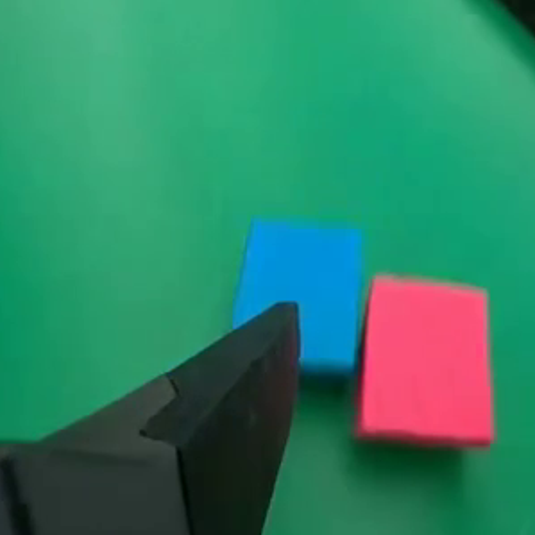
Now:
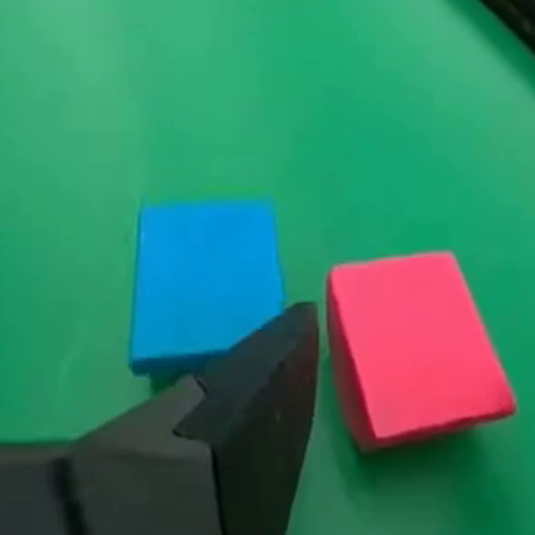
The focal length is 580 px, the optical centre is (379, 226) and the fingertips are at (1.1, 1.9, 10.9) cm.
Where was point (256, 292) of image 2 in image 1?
[340, 308]
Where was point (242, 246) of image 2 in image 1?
[328, 265]
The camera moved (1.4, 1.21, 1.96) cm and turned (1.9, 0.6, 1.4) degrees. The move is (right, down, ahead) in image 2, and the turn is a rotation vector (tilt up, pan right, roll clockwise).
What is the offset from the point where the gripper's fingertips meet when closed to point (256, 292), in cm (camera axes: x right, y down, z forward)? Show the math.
In image 1: (340, 308)
Lens distortion: small
Corrected for the turn = (340, 308) rotated by (-1.9, -0.6, -1.4) degrees = (336, 329)
Parallax in x = 336 − 256 = 80 px
Pixels from centre = 336 − 379 = -43 px
Depth = (focal length × move right − pixels from centre × move ahead) / parallax = (580 × 1.4 − (-43) × 1.96) / 80 = (812 − (-84.28)) / 80 = 896.28 / 80 = 11.2 cm
Right of the camera = (x − centre x) × depth / focal length = (256 − 379) × 11.2 / 580 = -2.4 cm
Down from the camera = (y − centre y) × depth / focal length = (292 − 226) × 11.2 / 580 = 1.3 cm
From the fingertips = (right, down, depth) − fingertips = (-2.4, 1.3, 11.2) − (1.1, 1.9, 10.9) = (-3.5, -0.6, 0.3) cm
If I closed now, would that point be between the fingertips? maybe
